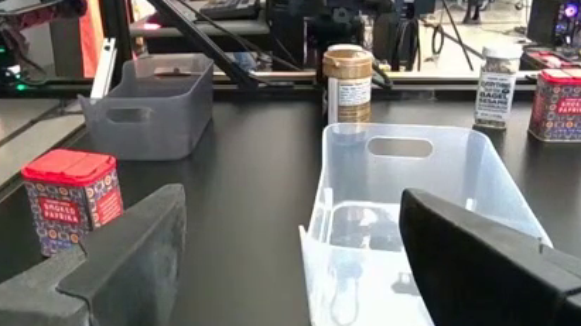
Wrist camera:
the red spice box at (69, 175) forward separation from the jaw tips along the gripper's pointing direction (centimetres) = 21.4
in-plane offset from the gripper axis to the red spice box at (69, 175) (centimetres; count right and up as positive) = [-14.8, -10.0]
